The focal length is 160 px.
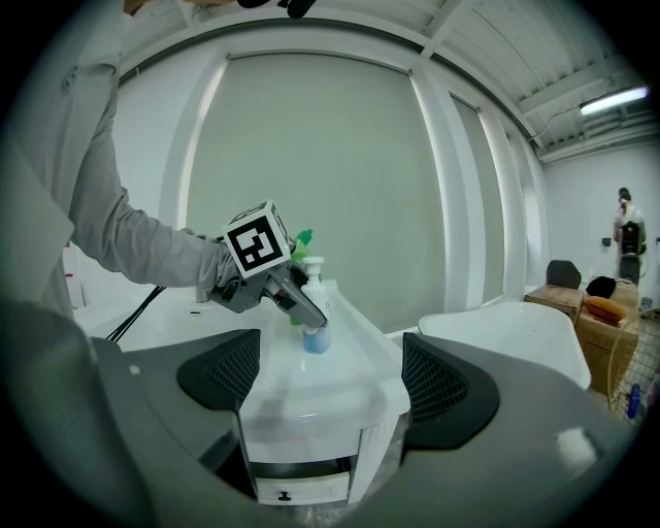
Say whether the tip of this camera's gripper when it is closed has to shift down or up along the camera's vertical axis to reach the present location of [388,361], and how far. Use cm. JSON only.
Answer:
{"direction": "down", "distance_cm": 9.0}

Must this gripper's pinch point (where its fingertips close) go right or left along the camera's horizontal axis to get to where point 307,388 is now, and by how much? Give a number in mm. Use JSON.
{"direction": "left", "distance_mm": 25}

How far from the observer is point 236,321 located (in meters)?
0.42

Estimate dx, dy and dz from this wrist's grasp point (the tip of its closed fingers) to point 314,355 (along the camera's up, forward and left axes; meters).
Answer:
(-0.110, 0.132, 0.024)

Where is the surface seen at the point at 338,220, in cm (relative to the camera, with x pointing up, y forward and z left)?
(18.9, 74.1, -3.1)

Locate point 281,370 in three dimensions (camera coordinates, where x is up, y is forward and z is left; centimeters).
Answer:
(-17.0, 20.0, 7.8)

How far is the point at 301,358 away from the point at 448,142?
1.31 meters

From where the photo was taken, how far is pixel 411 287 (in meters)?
0.84

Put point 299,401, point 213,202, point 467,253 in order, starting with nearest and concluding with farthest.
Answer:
point 299,401, point 213,202, point 467,253

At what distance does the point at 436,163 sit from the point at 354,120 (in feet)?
2.04

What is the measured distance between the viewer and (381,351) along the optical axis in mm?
211

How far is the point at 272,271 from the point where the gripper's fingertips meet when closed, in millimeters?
112

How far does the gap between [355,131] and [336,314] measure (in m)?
0.94

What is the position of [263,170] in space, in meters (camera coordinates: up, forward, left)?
(0.430, 0.663, 0.335)

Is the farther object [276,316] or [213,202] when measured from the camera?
[213,202]

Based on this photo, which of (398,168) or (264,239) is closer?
(264,239)

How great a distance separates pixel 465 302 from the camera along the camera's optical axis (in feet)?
2.48

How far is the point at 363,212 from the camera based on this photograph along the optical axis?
76.3 centimetres

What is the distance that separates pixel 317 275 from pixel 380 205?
66.7 cm

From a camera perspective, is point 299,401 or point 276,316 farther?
point 276,316

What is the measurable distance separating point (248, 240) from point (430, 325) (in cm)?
70.7

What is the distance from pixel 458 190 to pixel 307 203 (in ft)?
2.93

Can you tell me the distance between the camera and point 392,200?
0.79 m

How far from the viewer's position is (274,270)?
0.19 meters

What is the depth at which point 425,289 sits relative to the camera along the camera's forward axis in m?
0.86

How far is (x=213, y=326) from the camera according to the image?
40.3 centimetres

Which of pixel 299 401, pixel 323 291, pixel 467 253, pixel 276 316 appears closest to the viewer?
pixel 299 401
